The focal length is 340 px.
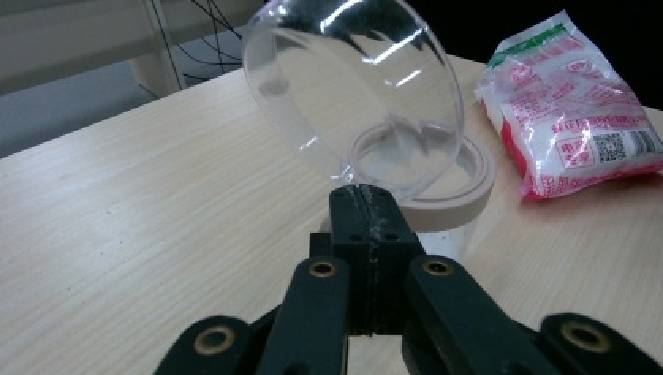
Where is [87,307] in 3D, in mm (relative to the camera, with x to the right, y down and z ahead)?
(-156, 77, 217)

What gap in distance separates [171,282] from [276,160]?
147 millimetres

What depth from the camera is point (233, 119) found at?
39.4 cm

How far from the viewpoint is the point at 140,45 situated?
4.551ft

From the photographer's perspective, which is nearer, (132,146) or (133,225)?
(133,225)

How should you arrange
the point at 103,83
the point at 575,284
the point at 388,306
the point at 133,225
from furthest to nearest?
the point at 103,83 → the point at 133,225 → the point at 575,284 → the point at 388,306

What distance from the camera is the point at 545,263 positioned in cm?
23.9

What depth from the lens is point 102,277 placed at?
0.23 metres

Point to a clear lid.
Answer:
[355,86]

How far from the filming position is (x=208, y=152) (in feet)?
1.13

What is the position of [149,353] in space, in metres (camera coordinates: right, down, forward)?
(-0.105, 0.096, 0.195)

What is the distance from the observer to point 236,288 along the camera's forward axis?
22.6 cm

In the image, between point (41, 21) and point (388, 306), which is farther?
point (41, 21)

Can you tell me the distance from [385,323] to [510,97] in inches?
12.36

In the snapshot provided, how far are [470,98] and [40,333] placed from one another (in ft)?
1.49

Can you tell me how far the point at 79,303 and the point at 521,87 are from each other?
0.40m

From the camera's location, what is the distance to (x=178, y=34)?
1461 millimetres

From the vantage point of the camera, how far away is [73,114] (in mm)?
1664
